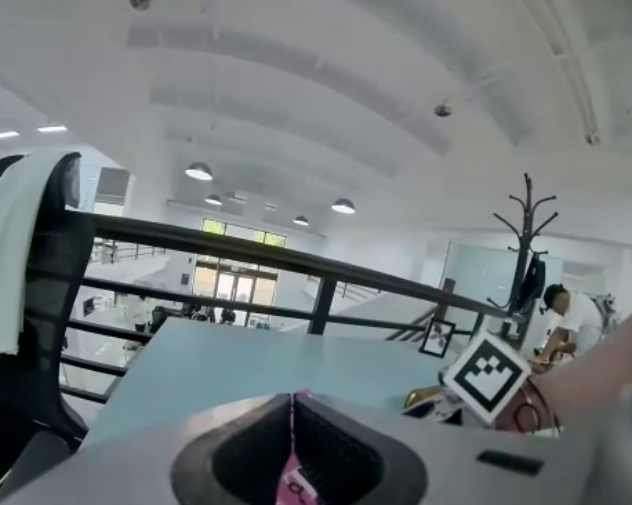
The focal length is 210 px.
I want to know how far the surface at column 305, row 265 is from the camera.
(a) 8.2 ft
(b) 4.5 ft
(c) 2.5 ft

c

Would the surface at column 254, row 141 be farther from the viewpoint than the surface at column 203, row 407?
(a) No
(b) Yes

b

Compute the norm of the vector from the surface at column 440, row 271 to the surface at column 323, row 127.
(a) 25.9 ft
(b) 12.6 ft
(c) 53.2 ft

b

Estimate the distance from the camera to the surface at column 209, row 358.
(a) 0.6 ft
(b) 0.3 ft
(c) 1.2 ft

c

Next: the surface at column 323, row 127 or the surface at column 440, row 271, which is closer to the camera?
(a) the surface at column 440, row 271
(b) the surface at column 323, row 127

b

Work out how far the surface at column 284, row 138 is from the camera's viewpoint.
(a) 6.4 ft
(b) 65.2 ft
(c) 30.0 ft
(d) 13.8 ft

d

